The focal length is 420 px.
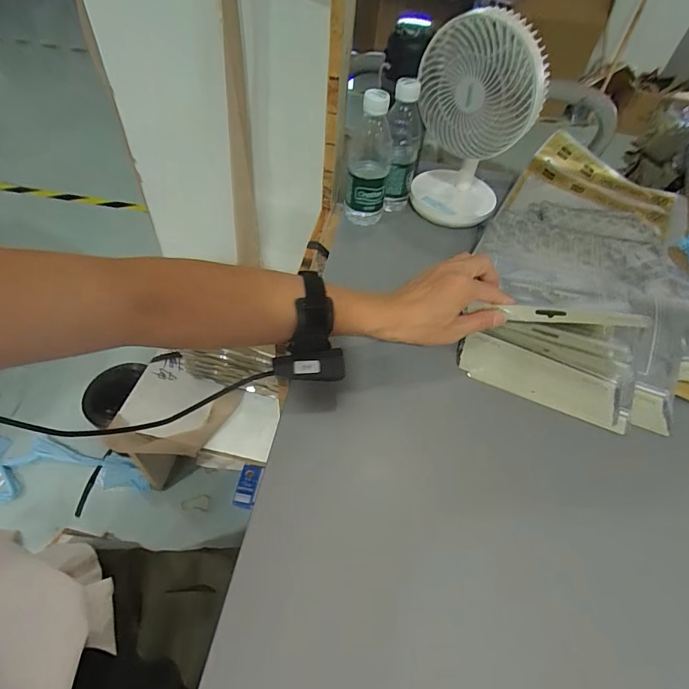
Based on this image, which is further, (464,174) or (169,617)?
(464,174)

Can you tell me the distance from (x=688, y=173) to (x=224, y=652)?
3.783ft

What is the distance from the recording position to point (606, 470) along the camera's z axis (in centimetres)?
43.4

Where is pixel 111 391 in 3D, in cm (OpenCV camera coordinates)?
(-55.4, 11.1, 99.1)

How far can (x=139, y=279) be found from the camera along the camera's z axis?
315 millimetres

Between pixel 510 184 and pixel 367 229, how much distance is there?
0.918 ft

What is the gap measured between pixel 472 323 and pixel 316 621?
1.067 ft

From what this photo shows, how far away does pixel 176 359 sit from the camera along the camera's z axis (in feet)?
2.910

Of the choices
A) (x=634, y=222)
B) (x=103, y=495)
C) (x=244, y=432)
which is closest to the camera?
(x=634, y=222)

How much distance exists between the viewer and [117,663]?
0.354 m

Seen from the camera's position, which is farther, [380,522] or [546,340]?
[546,340]

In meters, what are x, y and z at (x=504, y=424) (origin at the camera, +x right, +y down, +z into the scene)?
(0.171, 0.085, 0.445)

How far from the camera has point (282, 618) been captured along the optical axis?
0.382 m

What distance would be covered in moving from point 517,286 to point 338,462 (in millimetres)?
305

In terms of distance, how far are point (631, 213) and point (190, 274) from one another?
0.700 meters

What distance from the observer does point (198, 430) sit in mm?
783

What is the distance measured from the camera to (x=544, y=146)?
2.346ft

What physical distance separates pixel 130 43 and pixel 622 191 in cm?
85.7

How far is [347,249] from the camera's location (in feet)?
2.153

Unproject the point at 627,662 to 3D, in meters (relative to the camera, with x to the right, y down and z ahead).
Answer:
(0.237, 0.265, 0.348)

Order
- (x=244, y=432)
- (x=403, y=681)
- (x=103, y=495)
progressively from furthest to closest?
(x=103, y=495) > (x=244, y=432) > (x=403, y=681)

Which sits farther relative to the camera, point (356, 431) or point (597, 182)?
point (597, 182)

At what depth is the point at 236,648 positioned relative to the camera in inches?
14.39
